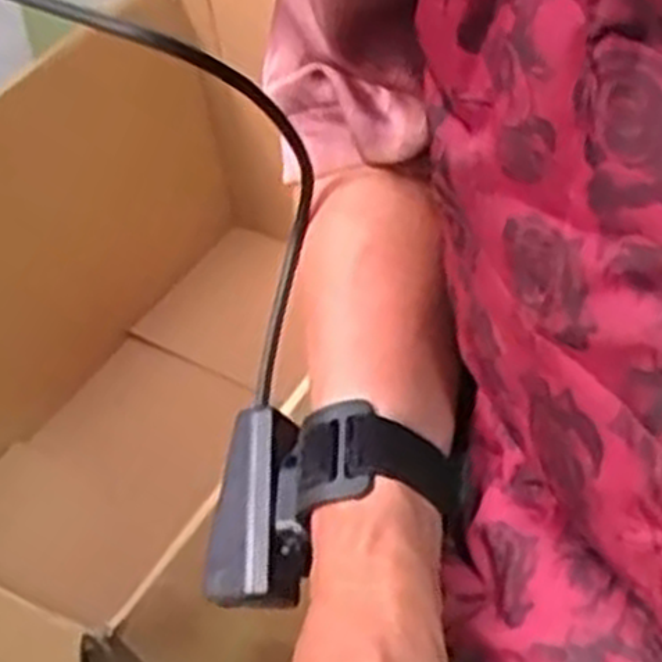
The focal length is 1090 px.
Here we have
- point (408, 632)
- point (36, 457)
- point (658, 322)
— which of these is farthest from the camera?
point (36, 457)

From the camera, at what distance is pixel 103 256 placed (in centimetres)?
128.2

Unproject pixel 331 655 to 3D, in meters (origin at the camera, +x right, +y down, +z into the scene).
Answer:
(0.000, 0.095, 0.323)

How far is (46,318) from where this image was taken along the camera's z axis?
1250mm

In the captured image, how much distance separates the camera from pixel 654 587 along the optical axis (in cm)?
27.9

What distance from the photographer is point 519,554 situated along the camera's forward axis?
0.35 metres

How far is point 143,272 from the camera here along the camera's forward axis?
1.35 meters

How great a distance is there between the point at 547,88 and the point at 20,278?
102.8cm

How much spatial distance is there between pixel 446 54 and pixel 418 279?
0.441ft

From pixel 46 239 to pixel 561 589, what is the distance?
965 mm

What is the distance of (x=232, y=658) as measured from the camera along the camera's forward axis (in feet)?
2.45

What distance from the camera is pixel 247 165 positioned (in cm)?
143.7

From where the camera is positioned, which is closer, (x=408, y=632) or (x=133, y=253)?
(x=408, y=632)

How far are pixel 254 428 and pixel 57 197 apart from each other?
0.85 m

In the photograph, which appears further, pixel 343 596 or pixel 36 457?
pixel 36 457

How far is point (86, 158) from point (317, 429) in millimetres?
906

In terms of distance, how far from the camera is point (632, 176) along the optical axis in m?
0.23

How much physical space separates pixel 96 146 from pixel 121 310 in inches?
8.71

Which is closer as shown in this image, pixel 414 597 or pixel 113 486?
pixel 414 597

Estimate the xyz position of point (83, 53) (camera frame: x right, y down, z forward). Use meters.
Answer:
(-0.256, -0.289, 1.151)

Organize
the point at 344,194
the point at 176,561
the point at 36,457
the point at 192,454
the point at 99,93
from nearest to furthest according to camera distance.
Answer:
the point at 344,194, the point at 176,561, the point at 99,93, the point at 36,457, the point at 192,454

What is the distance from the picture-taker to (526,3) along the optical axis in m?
0.24

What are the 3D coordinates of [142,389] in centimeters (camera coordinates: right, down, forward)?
(-23.6, 7.3, 140.3)
